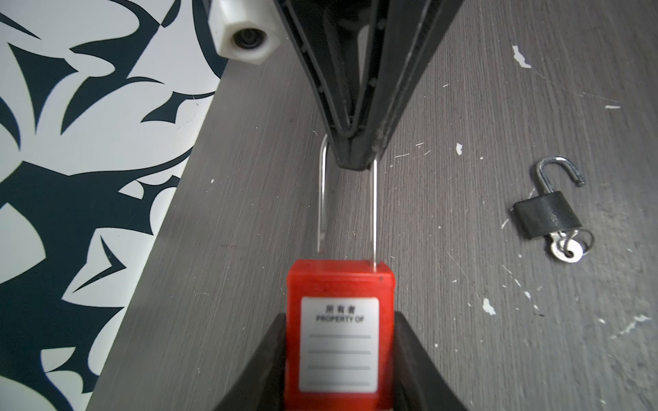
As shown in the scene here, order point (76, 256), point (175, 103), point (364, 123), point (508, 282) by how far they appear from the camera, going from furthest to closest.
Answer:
point (175, 103) → point (76, 256) → point (508, 282) → point (364, 123)

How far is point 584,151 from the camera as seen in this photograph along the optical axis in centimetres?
18.9

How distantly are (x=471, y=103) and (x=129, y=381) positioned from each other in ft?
1.830

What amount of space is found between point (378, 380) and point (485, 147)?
0.221 meters

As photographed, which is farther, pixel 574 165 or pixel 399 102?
pixel 574 165

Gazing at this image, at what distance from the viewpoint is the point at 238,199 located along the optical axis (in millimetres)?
362

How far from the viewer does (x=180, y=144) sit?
509 mm

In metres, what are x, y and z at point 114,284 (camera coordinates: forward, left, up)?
(0.407, 0.396, -0.146)

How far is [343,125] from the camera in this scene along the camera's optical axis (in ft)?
0.315

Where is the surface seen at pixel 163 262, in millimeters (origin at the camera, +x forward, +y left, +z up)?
(388, 295, -105)

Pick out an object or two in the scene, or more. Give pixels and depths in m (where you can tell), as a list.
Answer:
- long shackle (374,213)
- red padlock (340,281): 0.081 m
- black padlock (547,213): 0.175 m

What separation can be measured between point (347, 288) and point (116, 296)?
0.533 metres

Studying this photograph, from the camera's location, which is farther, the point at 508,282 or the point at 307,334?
the point at 508,282

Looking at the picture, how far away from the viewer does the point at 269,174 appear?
0.349 metres

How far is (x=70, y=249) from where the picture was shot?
36.4 cm

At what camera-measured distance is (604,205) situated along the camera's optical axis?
0.562ft

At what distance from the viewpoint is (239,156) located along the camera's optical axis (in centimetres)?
40.2

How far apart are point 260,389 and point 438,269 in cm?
18.2
